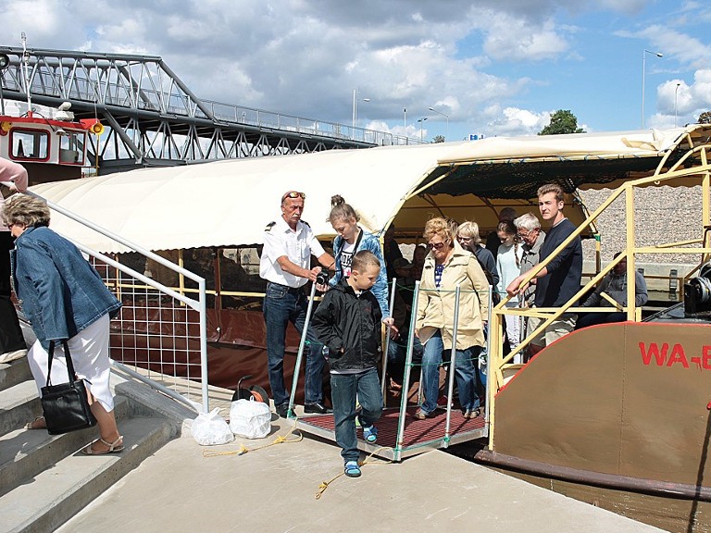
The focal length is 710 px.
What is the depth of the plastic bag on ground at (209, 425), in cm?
562.5
